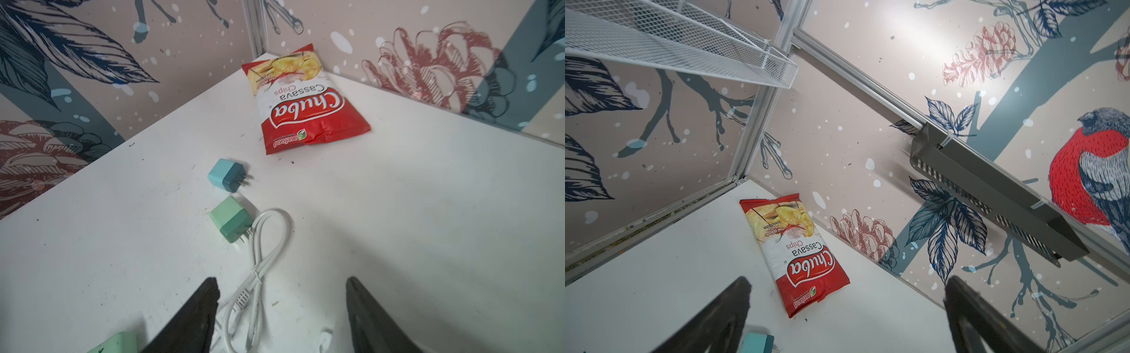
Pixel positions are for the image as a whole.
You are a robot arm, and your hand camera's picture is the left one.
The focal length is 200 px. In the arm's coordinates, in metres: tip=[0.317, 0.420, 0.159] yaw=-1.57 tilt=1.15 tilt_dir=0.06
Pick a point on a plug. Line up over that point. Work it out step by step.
Plug: pixel (241, 297)
Going straight down, the gripper lands at: (298, 317)
Gap right in the image ≈ -0.060 m
Gap up in the image ≈ 0.017 m
Image right, in the arm's axes = (cos(yaw), sin(yaw)) = (cos(-1.57), sin(-1.57)) = (0.001, -1.000)
Image up, in the arm's axes = (-sin(yaw), cos(yaw)) = (1.000, 0.001)
Move = gap right * image right + gap up * image up = -0.060 * (0.001, -1.000) + 0.017 * (1.000, 0.001) = (0.017, 0.060) m
New position = tip + move = (0.317, 0.420) + (0.017, 0.060) = (0.334, 0.480) m
Distance to move = sqrt(0.017^2 + 0.060^2) = 0.062 m
Lined up to begin with (within 0.02 m)? 0.062 >= 0.02, so no
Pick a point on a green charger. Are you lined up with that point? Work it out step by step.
Green charger: pixel (230, 223)
Going straight down, the gripper lands at: (298, 317)
Gap right in the image ≈ -0.080 m
Gap up in the image ≈ 0.094 m
Image right, in the arm's axes = (cos(yaw), sin(yaw)) = (cos(-1.57), sin(-1.57)) = (0.001, -1.000)
Image up, in the arm's axes = (-sin(yaw), cos(yaw)) = (1.000, 0.001)
Move = gap right * image right + gap up * image up = -0.080 * (0.001, -1.000) + 0.094 * (1.000, 0.001) = (0.094, 0.080) m
New position = tip + move = (0.317, 0.420) + (0.094, 0.080) = (0.411, 0.500) m
Distance to move = sqrt(0.094^2 + 0.080^2) = 0.123 m
Lined up (within 0.02 m)? 0.123 >= 0.02, so no
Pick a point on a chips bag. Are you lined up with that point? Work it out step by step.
Chips bag: pixel (305, 100)
Going straight down, the gripper lands at: (298, 317)
Gap right in the image ≈ 0.033 m
Gap up in the image ≈ 0.300 m
Image right, in the arm's axes = (cos(yaw), sin(yaw)) = (cos(-1.57), sin(-1.57)) = (0.001, -1.000)
Image up, in the arm's axes = (-sin(yaw), cos(yaw)) = (1.000, 0.001)
Move = gap right * image right + gap up * image up = 0.033 * (0.001, -1.000) + 0.300 * (1.000, 0.001) = (0.300, -0.033) m
New position = tip + move = (0.317, 0.420) + (0.300, -0.033) = (0.617, 0.387) m
Distance to move = sqrt(0.300^2 + (-0.033)^2) = 0.302 m
Lined up (within 0.02 m)? 0.302 >= 0.02, so no
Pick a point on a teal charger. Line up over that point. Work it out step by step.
Teal charger: pixel (228, 175)
Going straight down, the gripper lands at: (298, 317)
Gap right in the image ≈ -0.095 m
Gap up in the image ≈ 0.166 m
Image right, in the arm's axes = (cos(yaw), sin(yaw)) = (cos(-1.57), sin(-1.57)) = (0.001, -1.000)
Image up, in the arm's axes = (-sin(yaw), cos(yaw)) = (1.000, 0.001)
Move = gap right * image right + gap up * image up = -0.095 * (0.001, -1.000) + 0.166 * (1.000, 0.001) = (0.166, 0.095) m
New position = tip + move = (0.317, 0.420) + (0.166, 0.095) = (0.483, 0.515) m
Distance to move = sqrt(0.166^2 + 0.095^2) = 0.191 m
Lined up to begin with (within 0.02 m)? 0.191 >= 0.02, so no
